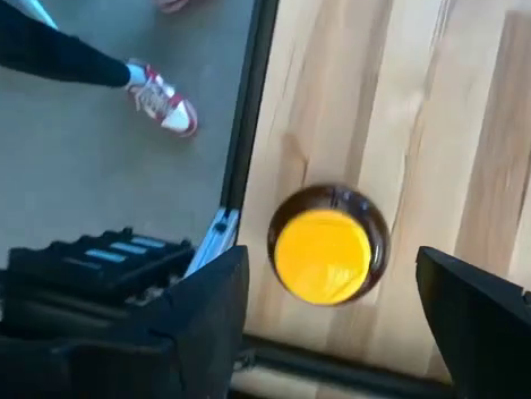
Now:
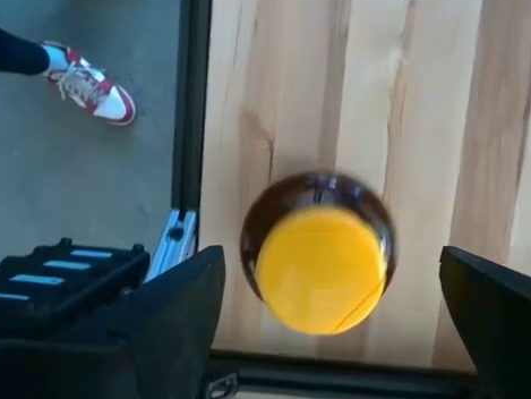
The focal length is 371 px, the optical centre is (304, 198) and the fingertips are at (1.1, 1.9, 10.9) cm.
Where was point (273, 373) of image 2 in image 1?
[286, 357]
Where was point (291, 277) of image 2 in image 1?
[299, 257]
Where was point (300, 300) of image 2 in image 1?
[304, 275]
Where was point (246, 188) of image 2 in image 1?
[281, 196]
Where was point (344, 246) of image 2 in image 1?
[340, 239]
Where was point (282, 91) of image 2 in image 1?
[319, 120]
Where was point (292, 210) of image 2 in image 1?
[306, 209]
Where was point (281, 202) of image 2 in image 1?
[303, 204]
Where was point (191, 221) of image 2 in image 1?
[234, 218]
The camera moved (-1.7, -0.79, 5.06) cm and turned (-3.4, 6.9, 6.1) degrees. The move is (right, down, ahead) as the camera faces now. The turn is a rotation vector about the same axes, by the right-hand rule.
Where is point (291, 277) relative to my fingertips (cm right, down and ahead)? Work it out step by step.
Match in image 1: (299, 257)
Lens distortion: small
With the camera's turn undone = (299, 257) rotated by (3.4, -6.9, -6.1) degrees = (259, 238)
Shift in y = 238 - 277 = -39 px
Pixels from centre = 238 - 198 = 40 px
Depth = (focal length × move down - pixels from centre × move ahead) / shift = (371 × (-0.79) - 40 × 5.06) / (-39) = (-293.09 - 202.4) / (-39) = -495.49 / (-39) = 12.7 cm
Right of the camera = (x - centre x) × depth / focal length = (291 - 304) × 12.7 / 371 = -0.4 cm
Down from the camera = (y - centre y) × depth / focal length = (277 - 198) × 12.7 / 371 = 2.7 cm
From the fingertips = (right, down, depth) - fingertips = (-0.4, 2.7, 12.7) - (1.1, 1.9, 10.9) = (-1.5, 0.8, 1.8) cm
Between the fingers? maybe
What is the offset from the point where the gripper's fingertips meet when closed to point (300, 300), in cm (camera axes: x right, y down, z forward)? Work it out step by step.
Match in image 1: (304, 275)
Lens distortion: small
With the camera's turn undone = (304, 275) rotated by (3.4, -6.9, -6.1) degrees = (266, 255)
Shift in y = 255 - 300 = -45 px
Pixels from centre = 255 - 198 = 57 px
Depth = (focal length × move down - pixels from centre × move ahead) / shift = (371 × (-0.79) - 57 × 5.06) / (-45) = (-293.09 - 288.42) / (-45) = -581.51 / (-45) = 12.9 cm
Right of the camera = (x - centre x) × depth / focal length = (300 - 304) × 12.9 / 371 = -0.1 cm
Down from the camera = (y - centre y) × depth / focal length = (300 - 198) × 12.9 / 371 = 3.5 cm
From the fingertips = (right, down, depth) - fingertips = (-0.1, 3.5, 12.9) - (1.1, 1.9, 10.9) = (-1.2, 1.6, 2.0) cm
Between the fingers? no
